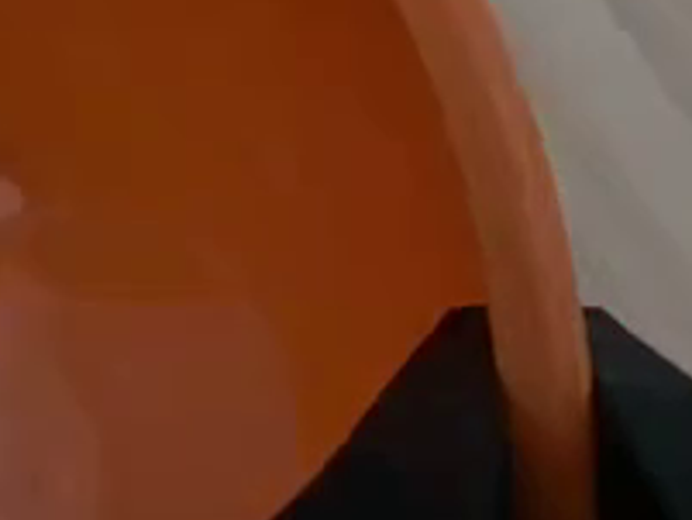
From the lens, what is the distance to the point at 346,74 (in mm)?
134

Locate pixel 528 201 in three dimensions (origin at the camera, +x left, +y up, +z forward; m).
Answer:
(-0.015, 0.005, 0.090)

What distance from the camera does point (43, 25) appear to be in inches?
6.37

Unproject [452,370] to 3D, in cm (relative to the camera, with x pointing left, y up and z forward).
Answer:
(-0.9, -0.9, 9.0)

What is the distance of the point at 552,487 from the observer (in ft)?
0.28

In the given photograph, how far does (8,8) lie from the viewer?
16.3 cm

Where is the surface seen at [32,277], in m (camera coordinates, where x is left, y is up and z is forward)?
(0.046, -0.002, 0.169)

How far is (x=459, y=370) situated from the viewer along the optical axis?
3.55 inches

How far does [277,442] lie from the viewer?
0.15 meters

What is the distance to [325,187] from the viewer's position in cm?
14.2

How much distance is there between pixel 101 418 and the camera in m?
0.16

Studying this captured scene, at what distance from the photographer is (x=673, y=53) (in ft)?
1.05
